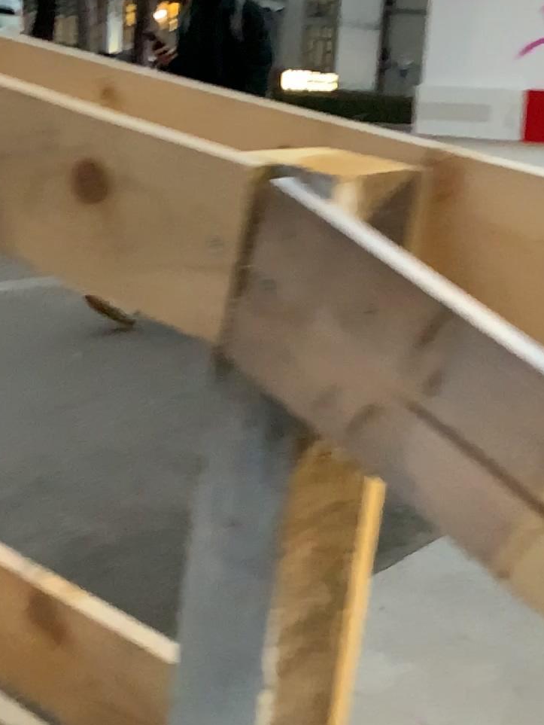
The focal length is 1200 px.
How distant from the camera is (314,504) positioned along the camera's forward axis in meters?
0.89

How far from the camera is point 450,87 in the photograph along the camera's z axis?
11.7ft

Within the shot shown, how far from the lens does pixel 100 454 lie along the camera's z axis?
3398 mm

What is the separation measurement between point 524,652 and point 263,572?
63.6 inches

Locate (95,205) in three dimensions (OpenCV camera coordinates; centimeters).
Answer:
(-13, -11, 85)

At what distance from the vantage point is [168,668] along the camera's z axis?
3.54 ft

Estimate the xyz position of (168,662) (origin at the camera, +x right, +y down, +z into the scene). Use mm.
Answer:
(-92, 265, 1076)

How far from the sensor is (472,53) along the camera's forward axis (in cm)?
349

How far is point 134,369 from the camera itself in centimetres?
410

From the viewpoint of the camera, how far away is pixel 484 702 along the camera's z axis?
2.20 metres

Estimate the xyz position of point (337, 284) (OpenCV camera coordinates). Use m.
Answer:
(0.04, -0.05, 0.76)

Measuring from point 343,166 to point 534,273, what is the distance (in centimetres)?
17

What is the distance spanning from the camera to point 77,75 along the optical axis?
3.29 ft

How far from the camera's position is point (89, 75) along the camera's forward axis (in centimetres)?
101
